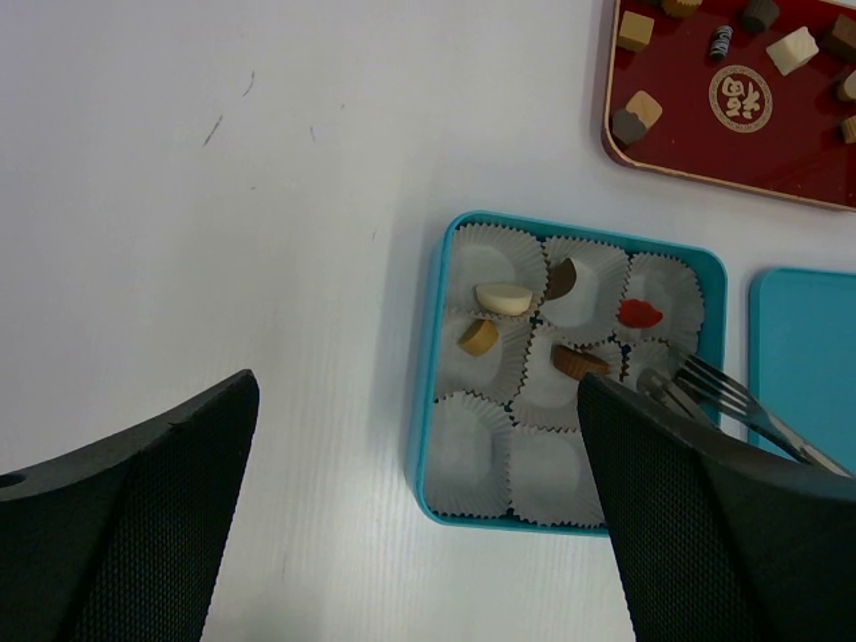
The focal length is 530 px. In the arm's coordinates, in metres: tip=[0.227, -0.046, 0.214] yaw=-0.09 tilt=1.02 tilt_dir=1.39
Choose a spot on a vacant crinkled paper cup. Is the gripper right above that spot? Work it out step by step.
Vacant crinkled paper cup: pixel (471, 428)
Where the gripper would land: (374, 393)
Error right in the image ≈ 0.063 m
Error up in the image ≈ -0.022 m
Image right, in the arm's axes = (cos(yaw), sin(yaw)) = (cos(-0.09), sin(-0.09)) = (0.996, -0.090)
Image up, in the arm's axes = (-sin(yaw), cos(yaw)) = (0.090, 0.996)
Move = error right × image right + error up × image up = 0.063 × (0.996, -0.090) + (-0.022) × (0.090, 0.996) = (0.061, -0.028) m
New position = tip + move = (0.227, -0.046) + (0.061, -0.028) = (0.288, -0.074) m
Length of the move = √(0.061² + (-0.028)²) = 0.067 m
Lined up (within 0.02 m)? 0.067 ≥ 0.02, so no
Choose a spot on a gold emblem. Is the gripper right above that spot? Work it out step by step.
Gold emblem: pixel (741, 99)
Where the gripper would land: (374, 393)
Error right in the image ≈ 0.281 m
Error up in the image ≈ 0.226 m
Image right, in the arm's axes = (cos(yaw), sin(yaw)) = (cos(-0.09), sin(-0.09)) = (0.996, -0.090)
Image up, in the arm's axes = (-sin(yaw), cos(yaw)) = (0.090, 0.996)
Move = error right × image right + error up × image up = 0.281 × (0.996, -0.090) + 0.226 × (0.090, 0.996) = (0.300, 0.200) m
New position = tip + move = (0.227, -0.046) + (0.300, 0.200) = (0.527, 0.154) m
Length of the move = √(0.300² + 0.200²) = 0.361 m
Lined up (within 0.02 m)? 0.361 ≥ 0.02, so no
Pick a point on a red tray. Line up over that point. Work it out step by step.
Red tray: pixel (797, 159)
Where the gripper would land: (374, 393)
Error right in the image ≈ 0.327 m
Error up in the image ≈ 0.180 m
Image right, in the arm's axes = (cos(yaw), sin(yaw)) = (cos(-0.09), sin(-0.09)) = (0.996, -0.090)
Image up, in the arm's axes = (-sin(yaw), cos(yaw)) = (0.090, 0.996)
Move = error right × image right + error up × image up = 0.327 × (0.996, -0.090) + 0.180 × (0.090, 0.996) = (0.342, 0.150) m
New position = tip + move = (0.227, -0.046) + (0.342, 0.150) = (0.569, 0.104) m
Length of the move = √(0.342² + 0.150²) = 0.373 m
Lined up to begin with (within 0.02 m)? 0.373 ≥ 0.02, so no
